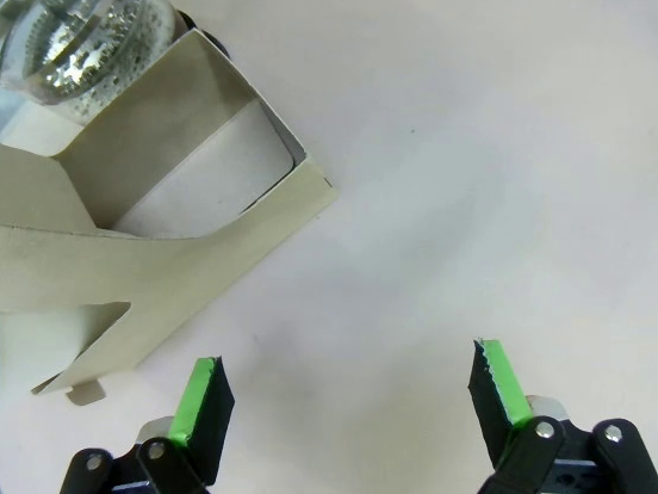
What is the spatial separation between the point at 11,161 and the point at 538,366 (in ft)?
0.90

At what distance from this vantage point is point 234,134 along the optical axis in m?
0.26

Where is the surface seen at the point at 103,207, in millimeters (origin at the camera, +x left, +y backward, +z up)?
(136, -236, 24)

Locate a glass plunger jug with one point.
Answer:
(69, 14)

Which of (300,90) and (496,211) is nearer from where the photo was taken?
(496,211)

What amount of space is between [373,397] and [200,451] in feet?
0.48

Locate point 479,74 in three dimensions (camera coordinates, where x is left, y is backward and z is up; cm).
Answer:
(-9.0, -23.5, 10.4)

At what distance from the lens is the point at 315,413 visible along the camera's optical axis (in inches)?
9.31

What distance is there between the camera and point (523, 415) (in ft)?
0.31

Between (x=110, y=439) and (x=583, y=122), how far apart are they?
14.81 inches

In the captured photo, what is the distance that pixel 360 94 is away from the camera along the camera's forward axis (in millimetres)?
246

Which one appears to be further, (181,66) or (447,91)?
(447,91)

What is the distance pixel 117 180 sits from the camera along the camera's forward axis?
0.22m

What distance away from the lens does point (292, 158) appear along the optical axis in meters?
0.25

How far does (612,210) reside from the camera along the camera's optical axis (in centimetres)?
21.6

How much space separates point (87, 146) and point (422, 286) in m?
0.19

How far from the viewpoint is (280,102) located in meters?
0.25

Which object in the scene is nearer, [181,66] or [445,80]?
[181,66]
